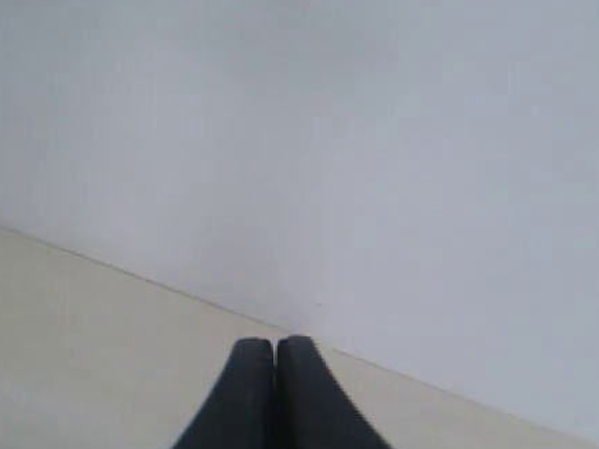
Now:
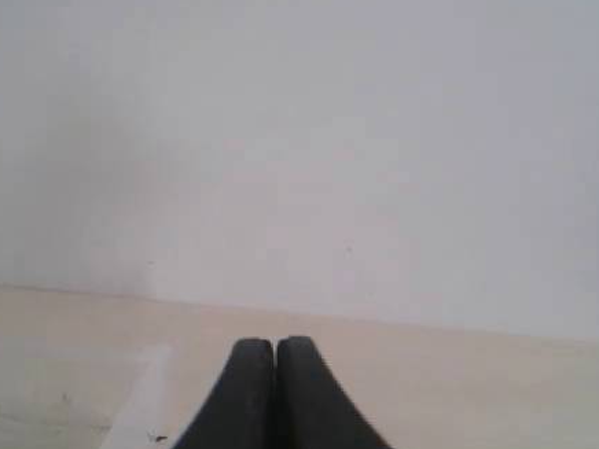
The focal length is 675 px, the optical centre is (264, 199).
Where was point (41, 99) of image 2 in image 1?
[223, 114]
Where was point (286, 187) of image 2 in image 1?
[500, 275]
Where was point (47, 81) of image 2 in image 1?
[233, 95]
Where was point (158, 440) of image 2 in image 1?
out of view
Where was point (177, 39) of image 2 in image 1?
[404, 76]
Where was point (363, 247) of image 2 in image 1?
[582, 364]
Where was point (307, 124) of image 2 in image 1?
[551, 211]
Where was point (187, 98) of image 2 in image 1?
[399, 148]
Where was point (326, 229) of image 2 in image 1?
[539, 333]
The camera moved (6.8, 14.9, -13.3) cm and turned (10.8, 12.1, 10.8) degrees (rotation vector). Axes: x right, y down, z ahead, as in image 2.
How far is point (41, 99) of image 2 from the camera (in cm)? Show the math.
In image 1: (223, 114)
Lens distortion: small
Without the rotation = (223, 114) rotated by (-10.8, -12.1, -10.8) degrees = (73, 264)
Shift in y = 264 - 99 = 165 px
Pixels from centre = 264 - 199 = 65 px
Depth = (focal length * move down - pixels from centre * move ahead) / shift = (675 * 14.9 - 65 * (-13.3)) / 165 = (10057.5 - (-864.5)) / 165 = 10922 / 165 = 66.2 cm
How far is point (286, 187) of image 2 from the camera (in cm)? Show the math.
In image 1: (500, 275)
Lens distortion: small
Without the rotation = (500, 275) rotated by (-10.8, -12.1, -10.8) degrees = (376, 368)
Shift in y = 368 - 187 = 181 px
Pixels from centre = 368 - 199 = 169 px
Depth = (focal length * move down - pixels from centre * move ahead) / shift = (675 * 14.9 - 169 * (-13.3)) / 181 = (10057.5 - (-2247.7)) / 181 = 12305.2 / 181 = 68.0 cm
